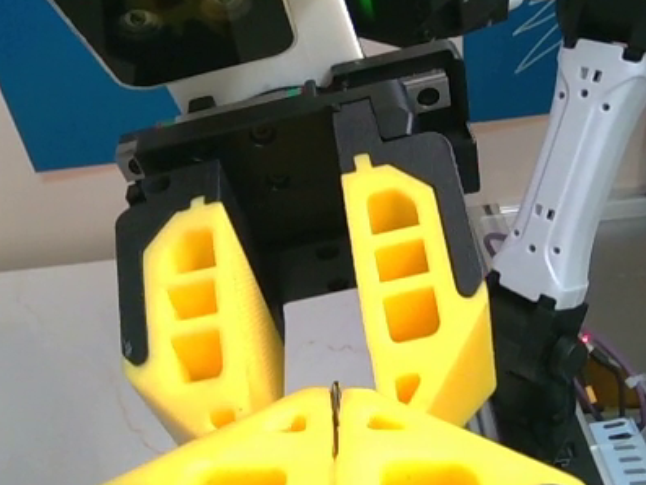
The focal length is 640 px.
Q: How far does the camera sit from the surface at [506, 427]?
A: About 565 mm.
Q: How far apart are the surface at [226, 17] and the surface at [8, 210] in real space, point to point?
A: About 823 mm.
Q: For this image, determine the depth of the surface at [614, 62].
A: About 410 mm.
Q: Which of the surface at [355, 327] and the surface at [8, 210] is the camera farther from?
A: The surface at [8, 210].
Q: Guess how far the surface at [15, 450] is from the lens.
A: About 635 mm.
Q: The surface at [226, 17] is less than 86 mm from camera, true? Write 1 for yes and 0 for no.
A: 0
Q: Does the surface at [43, 131] fall at a range of less than 2000 mm from the camera? Write 1 for yes and 0 for no.
A: 1
Q: In three-dimensional space, how far apart are the surface at [43, 131] and the surface at [355, 327]?
A: About 449 mm.
